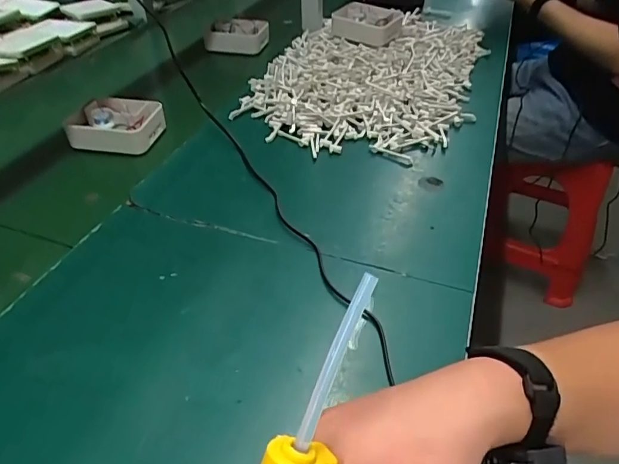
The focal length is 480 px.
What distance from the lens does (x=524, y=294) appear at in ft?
4.720

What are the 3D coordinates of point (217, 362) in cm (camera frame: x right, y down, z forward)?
(-8.4, 11.9, 43.6)

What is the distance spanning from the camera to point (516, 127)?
3.704ft

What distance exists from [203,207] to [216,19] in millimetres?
653

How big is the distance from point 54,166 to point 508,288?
48.97 inches

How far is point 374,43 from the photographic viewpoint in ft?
3.101

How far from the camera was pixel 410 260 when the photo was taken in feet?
1.740

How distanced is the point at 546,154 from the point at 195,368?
1047mm

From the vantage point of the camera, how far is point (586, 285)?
1.489 m

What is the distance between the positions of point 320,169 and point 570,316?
46.48 inches

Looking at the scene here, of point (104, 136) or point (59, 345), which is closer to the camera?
point (59, 345)

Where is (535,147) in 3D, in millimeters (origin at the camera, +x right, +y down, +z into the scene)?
(546, -205, 1150)

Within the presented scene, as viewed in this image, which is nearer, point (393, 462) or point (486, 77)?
point (393, 462)

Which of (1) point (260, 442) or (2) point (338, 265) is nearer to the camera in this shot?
(1) point (260, 442)

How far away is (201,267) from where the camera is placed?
0.526m

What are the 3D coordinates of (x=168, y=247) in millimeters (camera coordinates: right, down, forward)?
(-161, 18, 544)

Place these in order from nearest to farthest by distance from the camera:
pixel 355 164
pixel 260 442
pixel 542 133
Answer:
pixel 260 442 → pixel 355 164 → pixel 542 133

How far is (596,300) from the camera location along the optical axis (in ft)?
4.898

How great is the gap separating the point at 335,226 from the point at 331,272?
0.216ft

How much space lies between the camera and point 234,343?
45.1 cm

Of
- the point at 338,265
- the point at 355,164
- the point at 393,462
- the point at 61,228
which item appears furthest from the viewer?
the point at 355,164

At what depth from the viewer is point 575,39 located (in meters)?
1.298

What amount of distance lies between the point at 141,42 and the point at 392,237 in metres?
0.979
